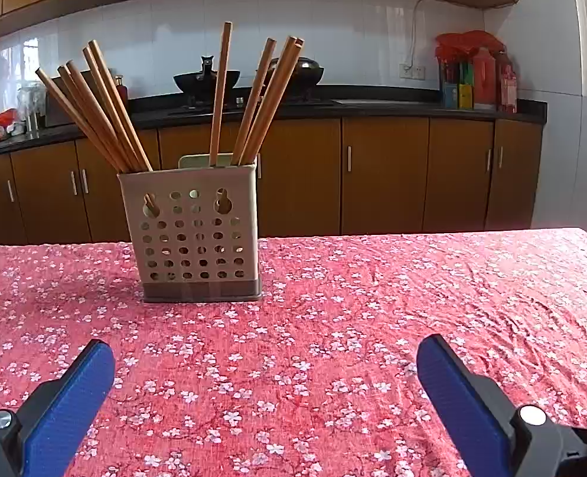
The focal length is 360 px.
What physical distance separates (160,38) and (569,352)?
6.830 ft

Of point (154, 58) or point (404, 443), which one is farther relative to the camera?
point (154, 58)

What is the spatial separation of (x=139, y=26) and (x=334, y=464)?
2112 millimetres

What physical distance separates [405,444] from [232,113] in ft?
4.447

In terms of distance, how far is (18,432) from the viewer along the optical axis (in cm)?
5.5

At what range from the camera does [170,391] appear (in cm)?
24.7

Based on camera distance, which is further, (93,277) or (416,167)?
(416,167)

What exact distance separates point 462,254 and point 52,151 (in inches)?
61.26

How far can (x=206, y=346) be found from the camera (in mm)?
300

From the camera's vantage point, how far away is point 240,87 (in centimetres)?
171.4

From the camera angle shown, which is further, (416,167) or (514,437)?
(416,167)

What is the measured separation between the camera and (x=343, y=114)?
1.421 meters

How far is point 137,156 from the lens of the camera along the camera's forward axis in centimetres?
30.3

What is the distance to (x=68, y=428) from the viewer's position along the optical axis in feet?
0.233

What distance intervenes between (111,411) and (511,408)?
0.253 m

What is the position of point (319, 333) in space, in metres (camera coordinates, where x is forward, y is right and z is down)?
(0.320, 0.024, 0.085)

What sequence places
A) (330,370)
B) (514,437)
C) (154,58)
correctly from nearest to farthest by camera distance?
1. (514,437)
2. (330,370)
3. (154,58)

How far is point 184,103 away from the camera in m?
1.797

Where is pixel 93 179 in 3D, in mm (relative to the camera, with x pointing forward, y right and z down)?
(1361, -840, -252)

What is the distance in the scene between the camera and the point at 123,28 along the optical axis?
160.8 centimetres

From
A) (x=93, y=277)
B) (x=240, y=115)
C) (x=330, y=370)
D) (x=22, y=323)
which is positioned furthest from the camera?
(x=240, y=115)

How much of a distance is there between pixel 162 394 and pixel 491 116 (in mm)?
1778

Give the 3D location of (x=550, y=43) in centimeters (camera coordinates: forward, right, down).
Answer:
(133.7, 136.2, -99.7)
